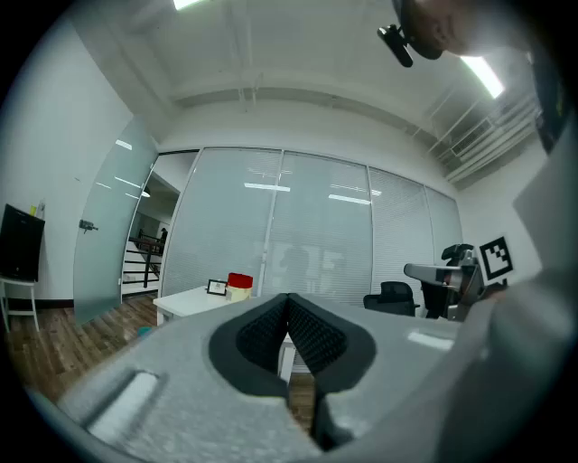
depth from camera for the spot at pixel (284,240)
Answer:
Its depth is about 1.29 metres.
does the camera sit more than 0.5 metres from the distant table at pixel (190,299)
(yes/no)
Answer:
Yes
Let me know whether the spot at pixel (228,188) is farther from the camera than 0.76 metres. (yes/no)
Answer:
Yes
I'd like to know the distance between the distant table at pixel (190,299) and the spot at pixel (340,265).
Answer:
Looks like 1.26 metres.
Of the two, the spot at pixel (164,185) and the spot at pixel (180,264), which is closest to the camera?
Answer:
The closer one is the spot at pixel (180,264).
Between the spot at pixel (284,240) and the spot at pixel (228,188), how far is it?
Answer:
It's about 0.83 metres.
The spot at pixel (238,199) is how far from the camera?
Answer:
About 1.35 metres.
